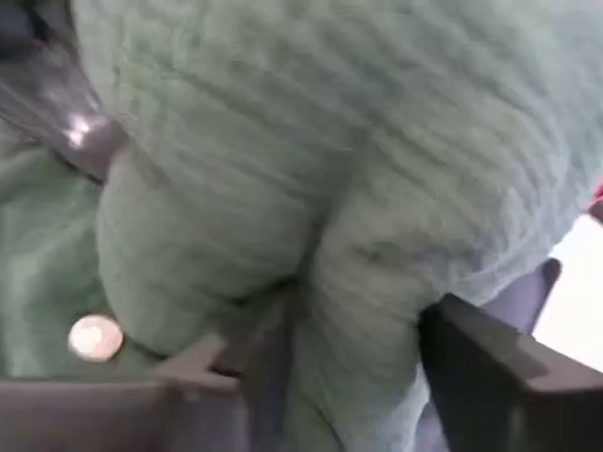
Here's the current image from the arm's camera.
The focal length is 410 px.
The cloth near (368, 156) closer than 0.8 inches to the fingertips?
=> No.
